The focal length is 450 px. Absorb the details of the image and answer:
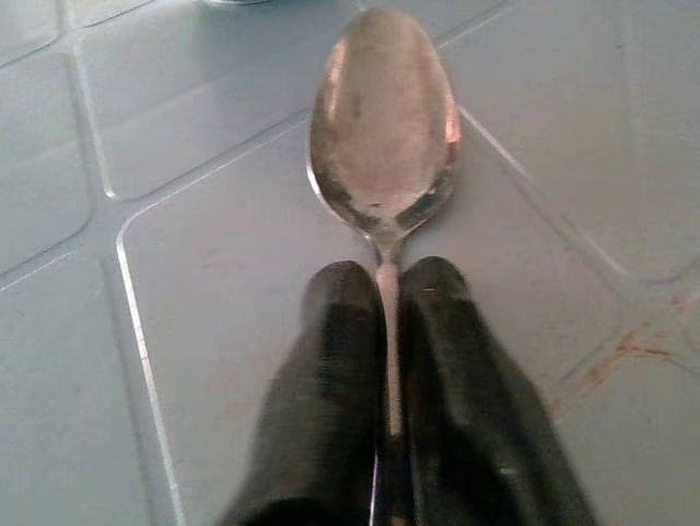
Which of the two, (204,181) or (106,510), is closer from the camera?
(106,510)

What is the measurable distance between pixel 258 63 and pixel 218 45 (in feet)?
0.068

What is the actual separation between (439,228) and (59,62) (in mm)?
156

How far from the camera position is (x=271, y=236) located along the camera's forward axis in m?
0.118

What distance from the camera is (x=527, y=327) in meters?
0.103

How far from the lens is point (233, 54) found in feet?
0.504

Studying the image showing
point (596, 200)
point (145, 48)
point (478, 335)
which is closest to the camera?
point (478, 335)

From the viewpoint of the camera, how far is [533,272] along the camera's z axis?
108 millimetres

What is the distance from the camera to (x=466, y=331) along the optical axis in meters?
0.069

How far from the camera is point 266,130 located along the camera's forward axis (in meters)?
0.133

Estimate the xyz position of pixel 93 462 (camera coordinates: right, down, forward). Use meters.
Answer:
(-0.055, 0.043, 0.095)

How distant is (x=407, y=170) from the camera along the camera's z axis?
0.119 metres

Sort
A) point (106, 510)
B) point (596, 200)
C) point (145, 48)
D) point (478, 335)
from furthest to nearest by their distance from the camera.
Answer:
point (145, 48), point (596, 200), point (106, 510), point (478, 335)

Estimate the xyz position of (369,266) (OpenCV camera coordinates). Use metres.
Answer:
(0.005, 0.001, 0.116)

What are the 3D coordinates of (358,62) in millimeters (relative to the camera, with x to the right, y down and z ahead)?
(2, -57, 126)

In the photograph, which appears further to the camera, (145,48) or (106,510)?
(145,48)

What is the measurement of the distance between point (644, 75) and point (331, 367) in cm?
13.5

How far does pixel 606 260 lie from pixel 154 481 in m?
0.114

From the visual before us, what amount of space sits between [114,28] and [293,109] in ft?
0.310

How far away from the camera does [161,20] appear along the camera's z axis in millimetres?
170

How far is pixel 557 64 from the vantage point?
13.7 centimetres

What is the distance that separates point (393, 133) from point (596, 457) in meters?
0.089

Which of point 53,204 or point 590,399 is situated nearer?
point 590,399
